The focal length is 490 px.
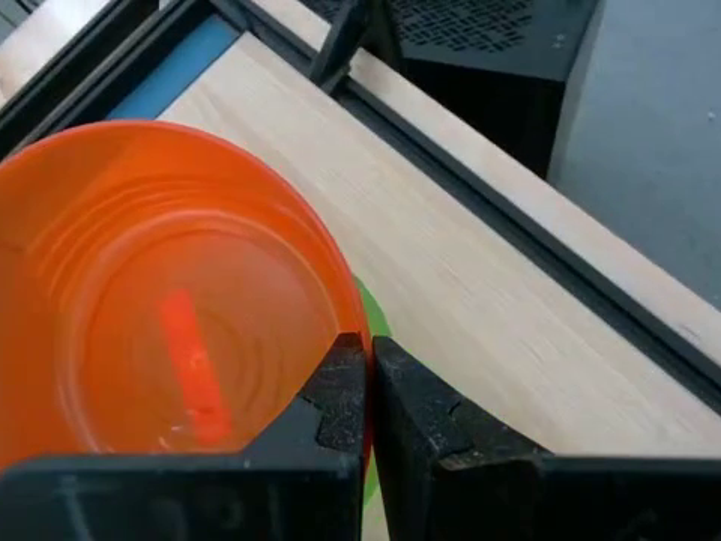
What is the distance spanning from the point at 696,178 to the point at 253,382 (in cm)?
117.6

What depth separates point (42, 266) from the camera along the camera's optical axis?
0.14 m

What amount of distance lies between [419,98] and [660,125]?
1.03 metres

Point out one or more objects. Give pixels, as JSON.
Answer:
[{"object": "green bowl", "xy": [376, 325]}]

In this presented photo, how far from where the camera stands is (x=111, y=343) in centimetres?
14.6

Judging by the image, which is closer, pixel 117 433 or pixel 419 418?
pixel 419 418

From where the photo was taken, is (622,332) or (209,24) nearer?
(622,332)

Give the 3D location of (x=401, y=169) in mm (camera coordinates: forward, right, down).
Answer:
(240, 19, -49)

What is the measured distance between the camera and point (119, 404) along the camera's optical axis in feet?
0.48

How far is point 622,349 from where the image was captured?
7.59 inches

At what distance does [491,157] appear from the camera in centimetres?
27.3

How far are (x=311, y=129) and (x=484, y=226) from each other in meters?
0.11

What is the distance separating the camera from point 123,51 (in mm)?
359

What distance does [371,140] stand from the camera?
0.818 feet

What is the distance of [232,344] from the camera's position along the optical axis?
0.14m

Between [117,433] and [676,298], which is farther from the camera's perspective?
[676,298]

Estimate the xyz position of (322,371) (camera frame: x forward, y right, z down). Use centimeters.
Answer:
(8.4, -0.7, 1.8)

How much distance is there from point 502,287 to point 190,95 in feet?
0.71
